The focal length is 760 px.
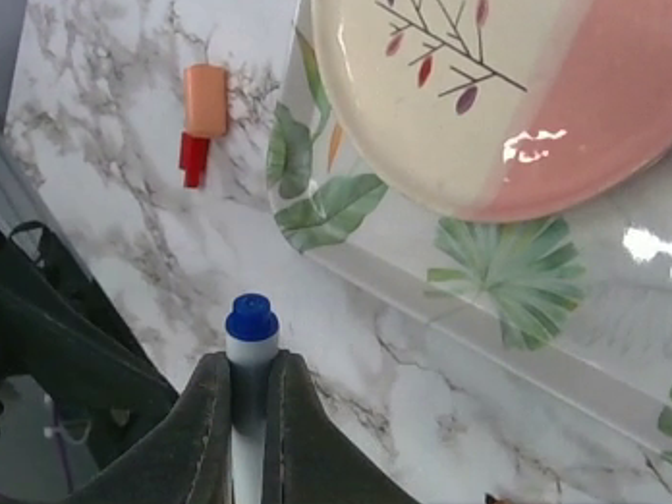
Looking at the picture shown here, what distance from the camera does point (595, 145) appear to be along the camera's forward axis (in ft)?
0.860

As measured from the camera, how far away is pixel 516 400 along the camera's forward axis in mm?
306

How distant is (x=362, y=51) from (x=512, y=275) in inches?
4.89

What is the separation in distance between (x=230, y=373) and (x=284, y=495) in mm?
54

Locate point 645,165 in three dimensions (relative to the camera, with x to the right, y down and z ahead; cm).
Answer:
(9.7, -2.7, 24.3)

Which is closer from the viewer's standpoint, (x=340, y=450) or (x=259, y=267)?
(x=340, y=450)

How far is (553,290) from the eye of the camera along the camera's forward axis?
0.941 feet

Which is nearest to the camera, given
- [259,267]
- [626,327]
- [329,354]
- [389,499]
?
[389,499]

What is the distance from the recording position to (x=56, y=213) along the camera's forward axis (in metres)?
0.635

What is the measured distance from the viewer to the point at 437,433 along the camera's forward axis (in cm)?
33.6

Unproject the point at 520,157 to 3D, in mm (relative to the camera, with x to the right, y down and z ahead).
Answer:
(68, -35, 285)

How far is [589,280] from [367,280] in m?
0.103

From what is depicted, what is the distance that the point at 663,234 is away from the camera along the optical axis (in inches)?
10.04

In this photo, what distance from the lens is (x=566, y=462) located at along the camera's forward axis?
11.44 inches

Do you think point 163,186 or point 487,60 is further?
point 163,186

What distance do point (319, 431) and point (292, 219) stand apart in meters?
0.287

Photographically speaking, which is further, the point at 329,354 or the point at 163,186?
the point at 163,186

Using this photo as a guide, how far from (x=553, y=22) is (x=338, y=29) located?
11.4 cm

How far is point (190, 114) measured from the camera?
1.434 feet

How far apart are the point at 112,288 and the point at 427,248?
1.020 ft

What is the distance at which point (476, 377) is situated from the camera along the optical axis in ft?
1.053

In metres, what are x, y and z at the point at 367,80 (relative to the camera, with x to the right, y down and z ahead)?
(0.014, -0.077, 0.345)

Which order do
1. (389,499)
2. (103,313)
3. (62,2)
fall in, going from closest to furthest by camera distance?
1. (389,499)
2. (103,313)
3. (62,2)
